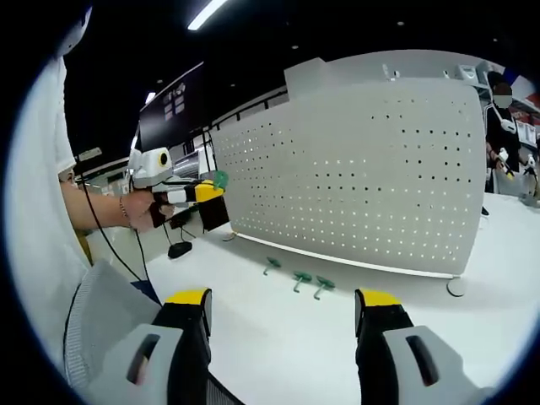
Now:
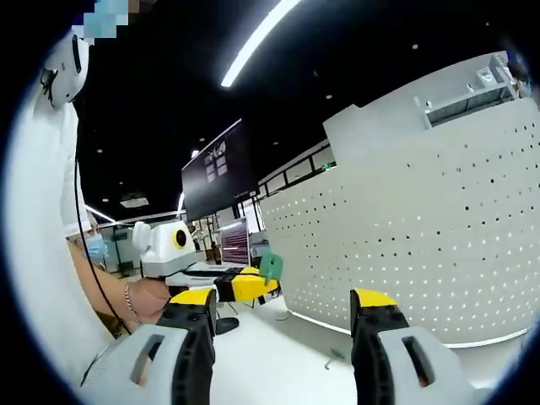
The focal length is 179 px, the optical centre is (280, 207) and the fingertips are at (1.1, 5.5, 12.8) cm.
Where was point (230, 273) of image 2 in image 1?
[194, 183]
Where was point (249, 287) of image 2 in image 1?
[205, 191]
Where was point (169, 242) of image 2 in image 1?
[156, 162]
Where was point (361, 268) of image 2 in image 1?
[305, 197]
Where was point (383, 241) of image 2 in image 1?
[329, 176]
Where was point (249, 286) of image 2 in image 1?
[205, 191]
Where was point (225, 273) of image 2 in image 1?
[191, 183]
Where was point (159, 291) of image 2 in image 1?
[146, 197]
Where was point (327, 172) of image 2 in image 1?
[280, 107]
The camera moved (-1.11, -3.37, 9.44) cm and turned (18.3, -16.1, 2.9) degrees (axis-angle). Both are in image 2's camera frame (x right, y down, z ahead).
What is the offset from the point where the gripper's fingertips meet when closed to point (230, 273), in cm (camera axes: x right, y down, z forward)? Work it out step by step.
Same point in image 1: (194, 183)
Lens distortion: too large to triangulate
Estimated depth ≈ 19.7 cm
Right of the camera ≈ -5.9 cm
Down from the camera ≈ 7.9 cm
Offset = (right, down, depth) − fingertips = (-5.9, 7.9, 19.7) − (1.1, 5.5, 12.8) = (-7.0, 2.4, 6.9) cm
Between the fingers? no
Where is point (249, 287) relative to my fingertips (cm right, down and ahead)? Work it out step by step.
Same point in image 1: (205, 191)
Lens distortion: too large to triangulate
Estimated depth ≈ 17.3 cm
Right of the camera ≈ -3.2 cm
Down from the camera ≈ 8.4 cm
Offset = (right, down, depth) − fingertips = (-3.2, 8.4, 17.3) − (1.1, 5.5, 12.8) = (-4.3, 2.9, 4.5) cm
Between the fingers? no
